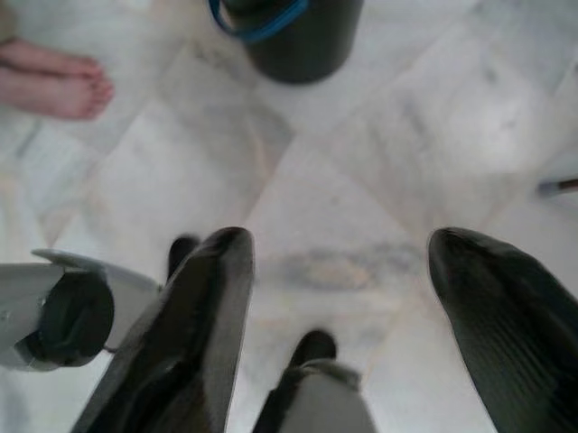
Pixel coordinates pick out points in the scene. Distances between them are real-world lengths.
How far does the spot at pixel [362, 54] sit from the spot at pixel [330, 267]? -> 45.1 cm
Let me know the depth of the spot at pixel [464, 215]. -> 70.6 cm
distance camera the spot at pixel [30, 320] -> 30.3 cm
Please report the distance between the lens and the spot at pixel [53, 57]. -> 82.4 cm
Report the depth value at the spot at pixel [330, 267]. -> 70.1 cm
Distance of the spot at pixel [434, 81] relative to the spot at pixel [280, 206]? -> 40.9 cm
